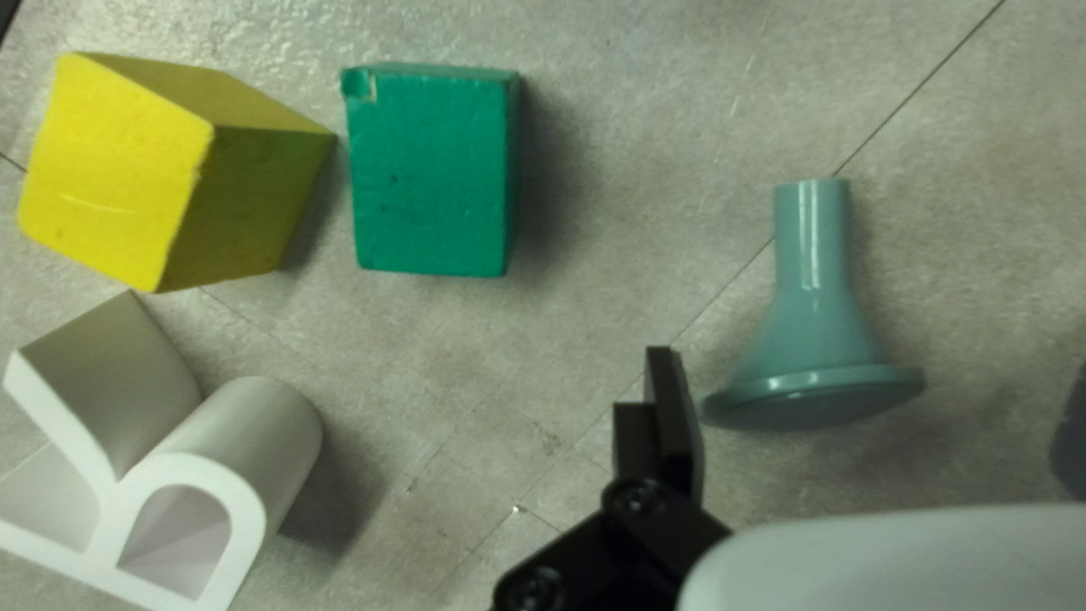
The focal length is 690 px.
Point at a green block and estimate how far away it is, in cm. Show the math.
Position in the image: (434, 176)
Edges: (422, 274), (430, 65)
Span in the image = sqrt((430 - 422)^2 + (274 - 65)^2) = 209 px
Actual span ≈ 4.2 cm
Distance = focal length * actual span / span in the image = 690 * 4.2 / 209 = 13.9 cm
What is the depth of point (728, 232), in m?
0.18
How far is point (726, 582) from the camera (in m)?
0.07
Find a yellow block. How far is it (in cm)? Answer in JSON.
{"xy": [175, 168], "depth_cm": 13.5}
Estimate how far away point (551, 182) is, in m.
0.17
